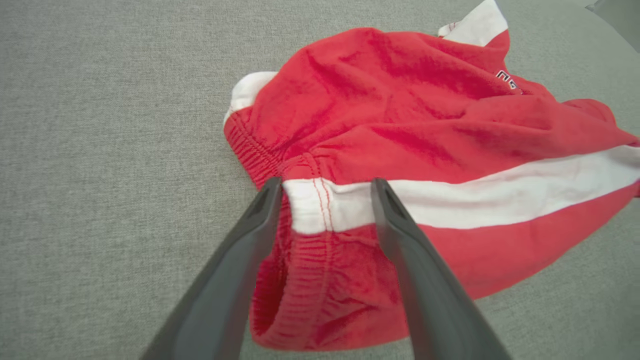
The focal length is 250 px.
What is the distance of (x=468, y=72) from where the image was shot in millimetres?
162

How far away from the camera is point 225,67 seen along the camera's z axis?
173 mm

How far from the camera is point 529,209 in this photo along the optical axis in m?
0.137

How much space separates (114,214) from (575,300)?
30.4cm

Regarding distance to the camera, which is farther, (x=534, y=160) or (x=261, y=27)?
(x=261, y=27)

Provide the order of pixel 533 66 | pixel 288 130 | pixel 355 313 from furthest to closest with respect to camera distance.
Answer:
pixel 533 66, pixel 288 130, pixel 355 313

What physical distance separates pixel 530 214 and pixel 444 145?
6.6 centimetres

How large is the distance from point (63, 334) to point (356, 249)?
0.143 meters

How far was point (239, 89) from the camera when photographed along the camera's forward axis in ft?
0.419

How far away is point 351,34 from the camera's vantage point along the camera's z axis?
151 mm

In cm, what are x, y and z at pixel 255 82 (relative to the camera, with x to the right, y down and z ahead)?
(-3.5, -4.7, 13.0)

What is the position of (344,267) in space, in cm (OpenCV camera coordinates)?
(1.0, 4.1, 10.2)

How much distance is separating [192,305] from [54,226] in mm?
124

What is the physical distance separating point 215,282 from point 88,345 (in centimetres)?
10.6

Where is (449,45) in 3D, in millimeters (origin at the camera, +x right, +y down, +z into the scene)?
(91, -88, 169)

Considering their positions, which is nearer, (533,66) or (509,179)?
(509,179)

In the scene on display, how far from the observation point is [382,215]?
87 millimetres

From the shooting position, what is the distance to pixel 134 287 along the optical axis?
0.382 ft

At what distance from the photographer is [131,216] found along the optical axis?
0.127m

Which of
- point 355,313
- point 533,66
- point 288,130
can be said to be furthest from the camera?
point 533,66

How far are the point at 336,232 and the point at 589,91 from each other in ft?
1.174

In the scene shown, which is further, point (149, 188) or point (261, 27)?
point (261, 27)

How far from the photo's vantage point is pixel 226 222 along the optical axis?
13.5 centimetres
